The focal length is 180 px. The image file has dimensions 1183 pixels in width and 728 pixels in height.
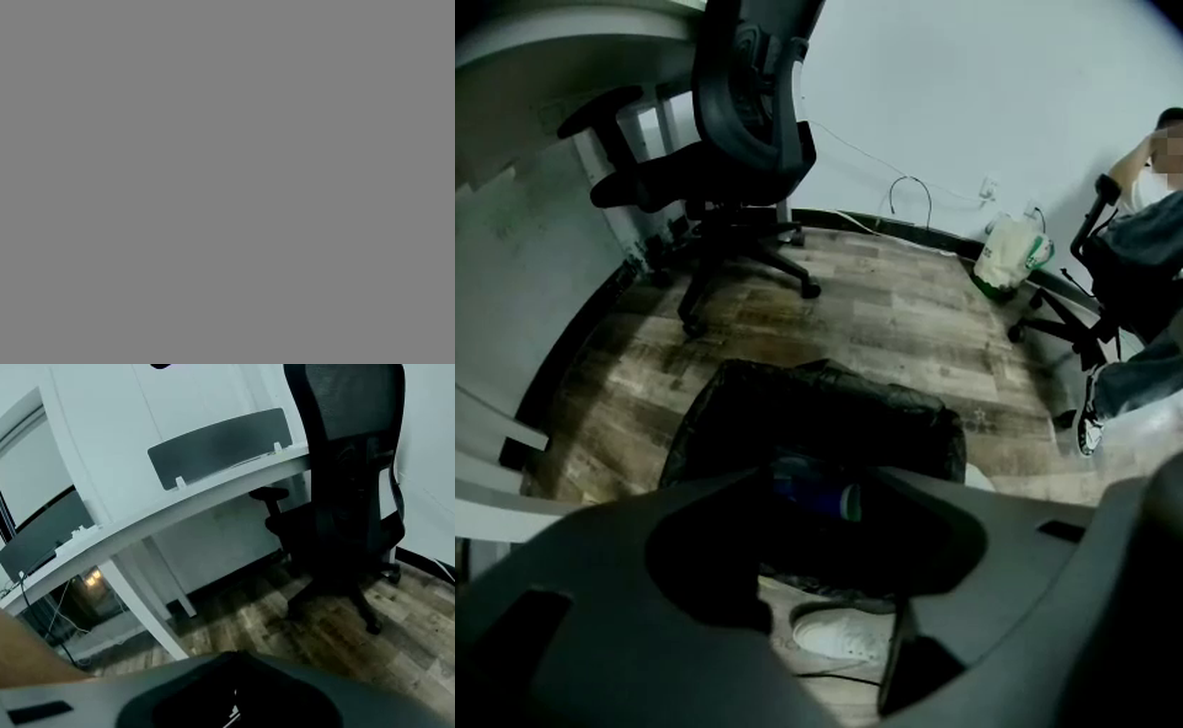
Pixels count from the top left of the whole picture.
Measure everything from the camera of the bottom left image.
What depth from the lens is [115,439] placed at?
90.6 centimetres

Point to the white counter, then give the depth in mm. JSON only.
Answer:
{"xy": [169, 516], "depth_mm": 476}

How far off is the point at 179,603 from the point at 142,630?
379mm

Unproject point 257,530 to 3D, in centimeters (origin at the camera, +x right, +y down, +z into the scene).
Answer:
(21.3, -11.1, 130.6)

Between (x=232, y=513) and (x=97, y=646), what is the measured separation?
1.456 m

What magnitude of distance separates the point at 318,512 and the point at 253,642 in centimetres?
68.8

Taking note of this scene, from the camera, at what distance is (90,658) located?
1.151 m

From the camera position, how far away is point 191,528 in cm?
117.1

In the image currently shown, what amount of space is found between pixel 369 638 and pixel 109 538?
3.347 feet

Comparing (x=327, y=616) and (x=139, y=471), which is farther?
(x=139, y=471)

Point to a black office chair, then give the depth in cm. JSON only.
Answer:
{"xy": [339, 436], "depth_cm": 43.3}

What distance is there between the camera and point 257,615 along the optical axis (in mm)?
1013

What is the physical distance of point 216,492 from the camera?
1.583ft

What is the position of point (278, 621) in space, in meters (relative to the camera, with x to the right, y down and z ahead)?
(0.270, 0.402, 0.915)

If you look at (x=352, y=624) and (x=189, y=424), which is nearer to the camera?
(x=352, y=624)

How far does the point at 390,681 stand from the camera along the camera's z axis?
1.391 feet

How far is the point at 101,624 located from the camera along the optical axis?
4.679 ft

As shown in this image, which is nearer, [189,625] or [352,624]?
[352,624]

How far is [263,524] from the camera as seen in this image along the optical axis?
1.304m
